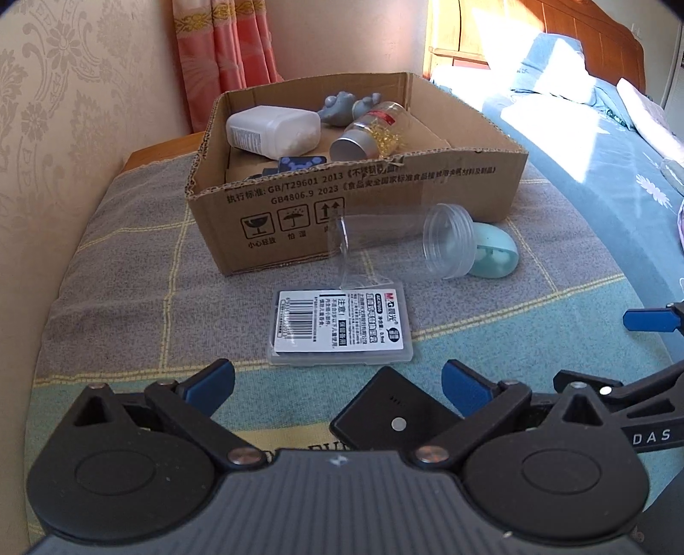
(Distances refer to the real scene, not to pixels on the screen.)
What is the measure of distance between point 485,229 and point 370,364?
0.139m

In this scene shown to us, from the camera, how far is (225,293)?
0.219 m

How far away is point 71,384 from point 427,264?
0.275m

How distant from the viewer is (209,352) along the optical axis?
19.4 centimetres

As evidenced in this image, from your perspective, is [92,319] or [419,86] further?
[419,86]

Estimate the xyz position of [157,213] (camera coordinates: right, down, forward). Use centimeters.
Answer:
(-18.1, -7.4, 27.9)

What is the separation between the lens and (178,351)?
0.194 metres

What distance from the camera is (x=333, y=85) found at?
347mm

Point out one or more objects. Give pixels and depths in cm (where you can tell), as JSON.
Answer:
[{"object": "mint-green oval case", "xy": [498, 252], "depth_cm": 21.5}, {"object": "blanket", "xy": [128, 299], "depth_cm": 21.5}, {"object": "clear plastic jar", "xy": [402, 239]}, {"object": "open cardboard box", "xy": [399, 188], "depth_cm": 20.3}, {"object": "barcode label", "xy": [342, 327], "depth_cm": 19.2}, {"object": "white bottle", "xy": [274, 130], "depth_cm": 26.4}]

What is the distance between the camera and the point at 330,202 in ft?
0.654

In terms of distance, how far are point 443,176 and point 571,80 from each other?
1.505m

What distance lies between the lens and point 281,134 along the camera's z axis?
270 millimetres

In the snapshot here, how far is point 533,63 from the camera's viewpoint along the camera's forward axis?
895mm

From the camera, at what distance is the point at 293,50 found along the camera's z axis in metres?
1.052

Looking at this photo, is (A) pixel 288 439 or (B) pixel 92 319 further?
(B) pixel 92 319

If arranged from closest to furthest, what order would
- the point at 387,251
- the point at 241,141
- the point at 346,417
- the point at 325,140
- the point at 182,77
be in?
the point at 346,417, the point at 387,251, the point at 241,141, the point at 325,140, the point at 182,77

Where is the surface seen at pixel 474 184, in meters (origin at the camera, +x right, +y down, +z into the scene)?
(0.101, -0.076, 0.213)

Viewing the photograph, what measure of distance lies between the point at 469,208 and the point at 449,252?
0.064 meters
